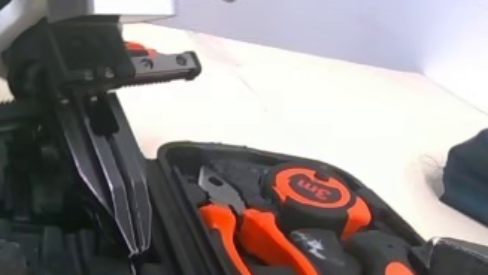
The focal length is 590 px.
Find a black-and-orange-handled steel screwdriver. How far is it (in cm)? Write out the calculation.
Pixel: (312, 199)
Edges: (264, 194), (367, 205)
Apparent size = √((367 − 264)² + (205 − 194)²) = 104 px
Actual size ≈ 6.1 cm
Depth = focal length × actual size ÷ apparent size = 590 × 6.1 ÷ 104 = 34.6 cm
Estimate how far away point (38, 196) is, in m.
0.27
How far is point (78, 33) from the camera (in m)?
0.25
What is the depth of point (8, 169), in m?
0.28
